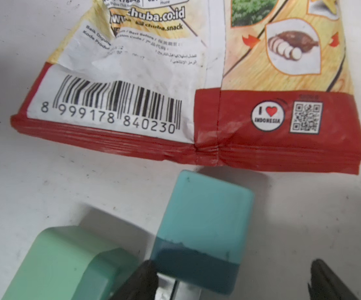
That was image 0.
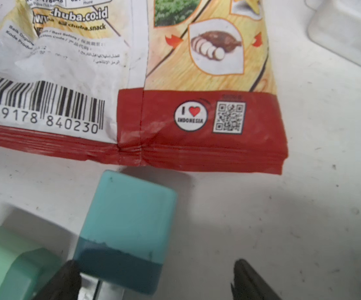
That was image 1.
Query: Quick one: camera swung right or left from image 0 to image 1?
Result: Right
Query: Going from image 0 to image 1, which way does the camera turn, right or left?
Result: Right
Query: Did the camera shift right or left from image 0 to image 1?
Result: Right
